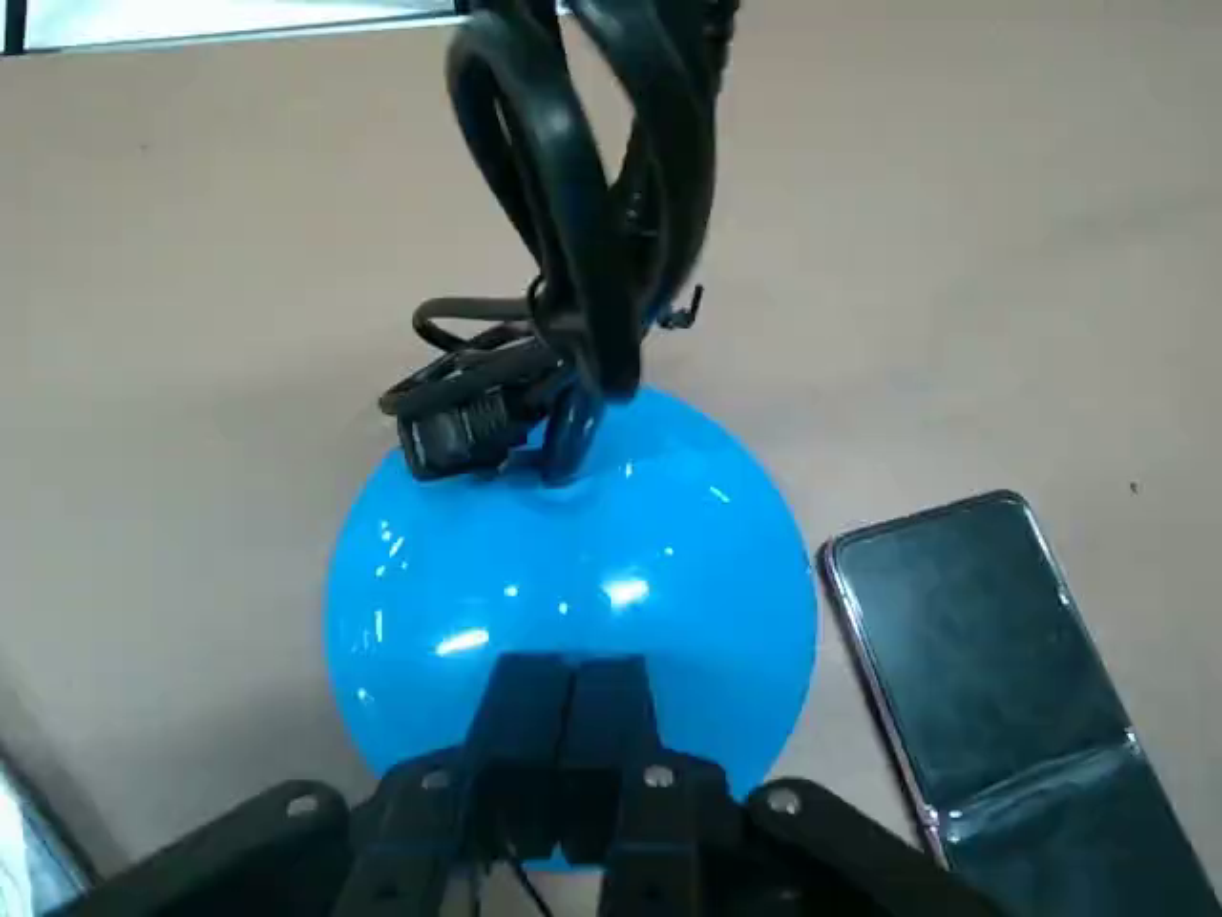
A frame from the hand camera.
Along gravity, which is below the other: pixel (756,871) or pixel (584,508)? It's pixel (584,508).
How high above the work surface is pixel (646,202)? Its height is 16 cm.
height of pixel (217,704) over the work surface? It's 0 cm up.
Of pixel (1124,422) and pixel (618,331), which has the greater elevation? Pixel (618,331) is higher.
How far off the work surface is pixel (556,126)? Its height is 17 cm.
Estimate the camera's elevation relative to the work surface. It's 22 cm up.
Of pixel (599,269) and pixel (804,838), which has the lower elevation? Pixel (804,838) is lower.
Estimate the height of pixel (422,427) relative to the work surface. Its height is 5 cm.
